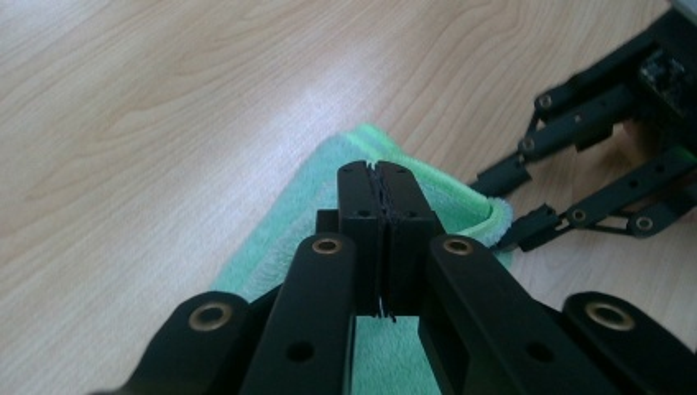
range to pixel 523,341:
5.2 cm.
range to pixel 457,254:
7.5 cm.
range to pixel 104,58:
19.2 cm.
